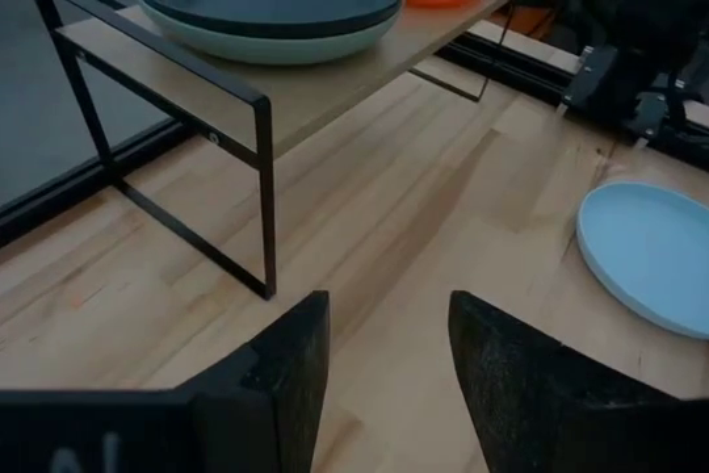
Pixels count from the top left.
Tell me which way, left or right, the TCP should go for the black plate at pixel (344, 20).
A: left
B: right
A
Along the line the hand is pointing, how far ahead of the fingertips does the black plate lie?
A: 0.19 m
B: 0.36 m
A
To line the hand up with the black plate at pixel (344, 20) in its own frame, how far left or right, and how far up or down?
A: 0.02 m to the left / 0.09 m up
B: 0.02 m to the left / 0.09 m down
A
